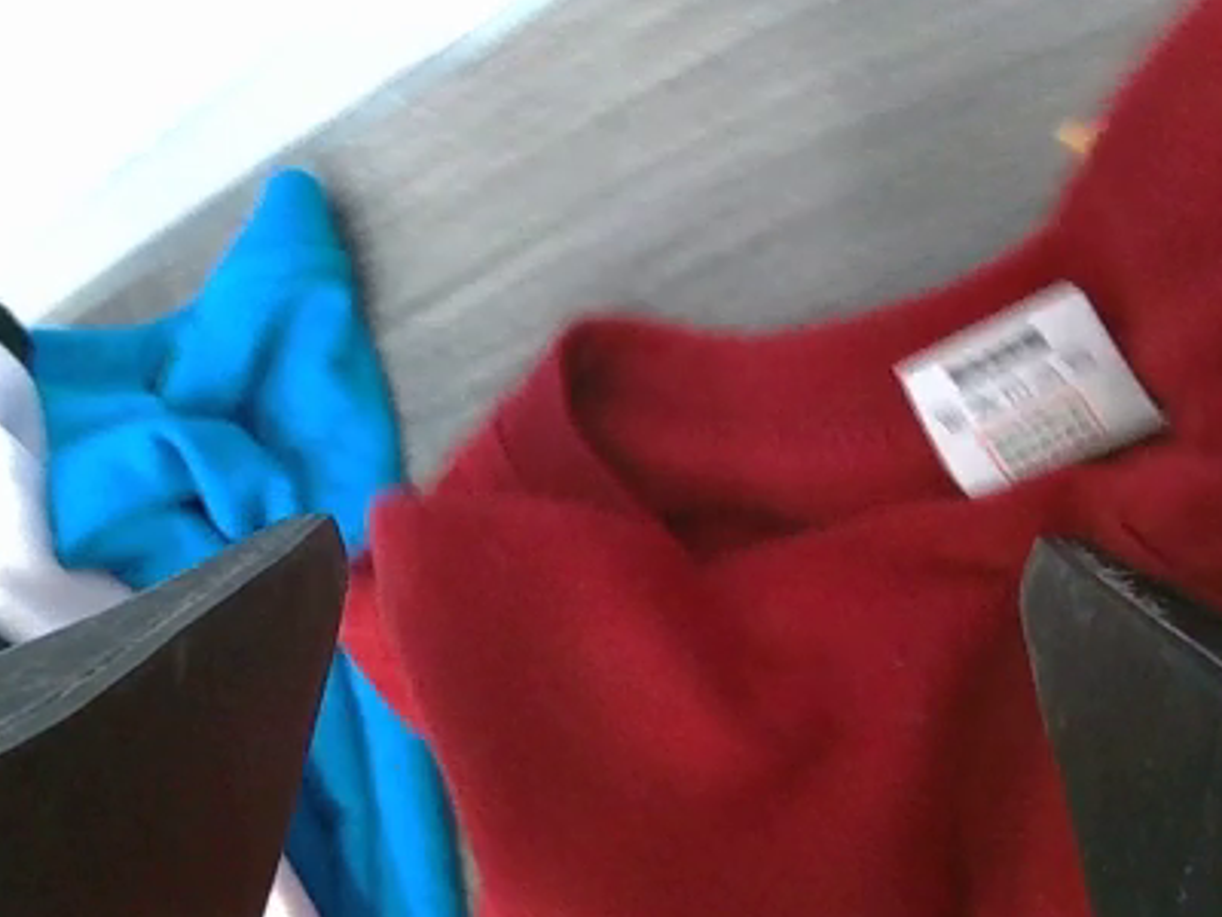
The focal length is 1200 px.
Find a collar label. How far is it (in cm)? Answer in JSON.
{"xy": [1031, 386], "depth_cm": 13.7}
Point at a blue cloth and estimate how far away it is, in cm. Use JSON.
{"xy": [297, 389], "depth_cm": 21.4}
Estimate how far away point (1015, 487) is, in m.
0.141
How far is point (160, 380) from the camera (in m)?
0.216
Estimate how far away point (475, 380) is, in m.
0.207
